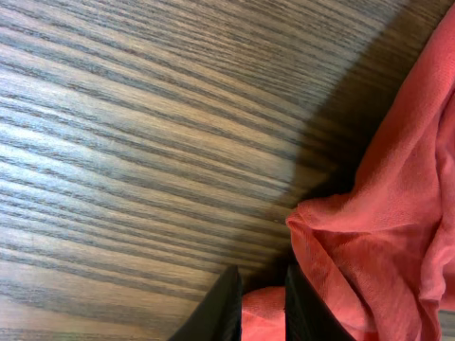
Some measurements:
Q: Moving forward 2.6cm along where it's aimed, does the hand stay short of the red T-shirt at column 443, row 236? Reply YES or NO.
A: YES
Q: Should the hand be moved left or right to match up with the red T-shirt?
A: Right
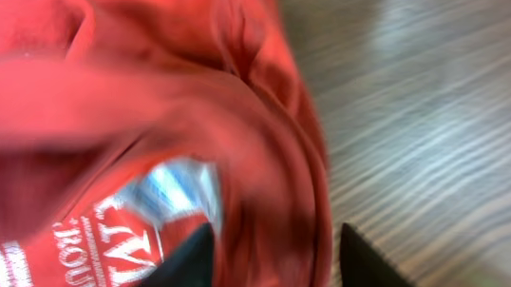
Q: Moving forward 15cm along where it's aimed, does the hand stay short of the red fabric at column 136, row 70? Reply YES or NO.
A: NO
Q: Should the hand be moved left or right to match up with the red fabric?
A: Left
